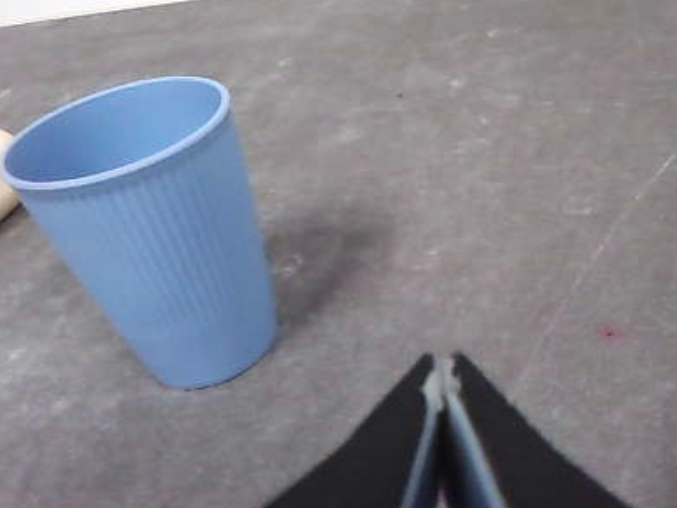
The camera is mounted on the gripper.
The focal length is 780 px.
Tip to tip, the blue cup at 129,176 measures about 12.1 centimeters.
Measured from the camera, the blue cup at 129,176 is 25.4 centimeters away.
